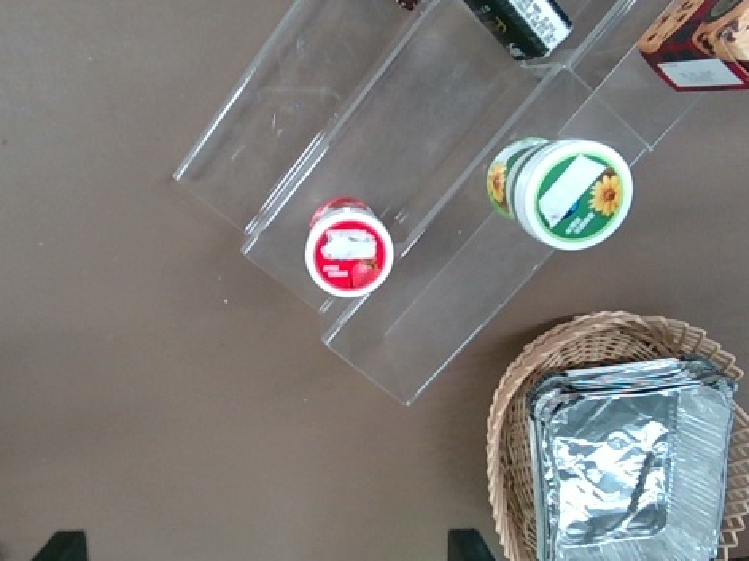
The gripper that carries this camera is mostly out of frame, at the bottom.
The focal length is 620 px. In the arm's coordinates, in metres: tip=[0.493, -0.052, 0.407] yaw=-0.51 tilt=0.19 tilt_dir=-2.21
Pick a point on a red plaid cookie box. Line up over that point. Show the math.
Red plaid cookie box: at (735, 32)
Going straight down, the gripper lands at: (311, 240)
Gap right in the image: about 0.206 m
Gap up in the image: about 0.137 m
Image right, in the arm's axes = (cos(yaw), sin(yaw)) = (cos(-0.51), sin(-0.51)) = (0.873, -0.488)
Image up, in the arm's axes = (-sin(yaw), cos(yaw)) = (0.488, 0.873)
Move = gap right * image right + gap up * image up = 0.206 * (0.873, -0.488) + 0.137 * (0.488, 0.873) = (0.247, 0.019) m
Goal = tip + move = (0.493, -0.052) + (0.247, 0.019) = (0.740, -0.033) m
Length of the move = sqrt(0.247^2 + 0.019^2) = 0.248 m
Lined up already (within 0.02 m)? 0.248 >= 0.02, so no
